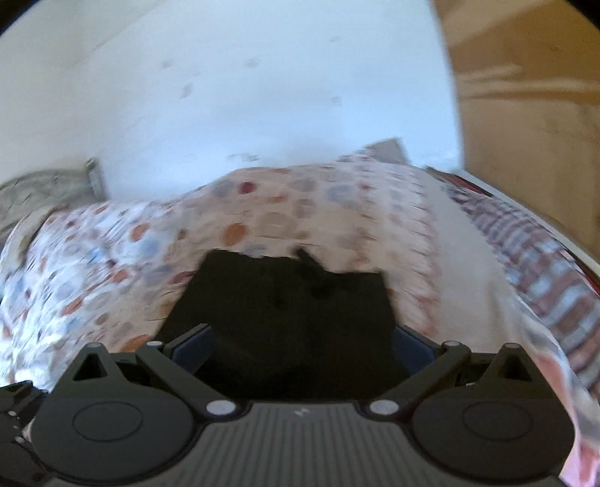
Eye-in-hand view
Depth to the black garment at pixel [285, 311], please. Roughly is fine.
The black garment at pixel [285, 311] is at a depth of 33 cm.
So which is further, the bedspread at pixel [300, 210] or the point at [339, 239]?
Between the bedspread at pixel [300, 210] and the point at [339, 239], the object deeper in the scene is the bedspread at pixel [300, 210].
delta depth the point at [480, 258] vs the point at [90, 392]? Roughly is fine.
How much farther the point at [480, 258] is than the point at [90, 392] from the camera: 31 cm.
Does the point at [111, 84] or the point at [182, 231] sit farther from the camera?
In this photo, of the point at [111, 84] and the point at [182, 231], the more distant one is the point at [111, 84].
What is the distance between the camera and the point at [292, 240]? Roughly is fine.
The point at [292, 240] appears at a camera distance of 50 cm.
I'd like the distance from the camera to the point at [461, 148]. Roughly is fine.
The scene depth at the point at [461, 148] is 117 cm.
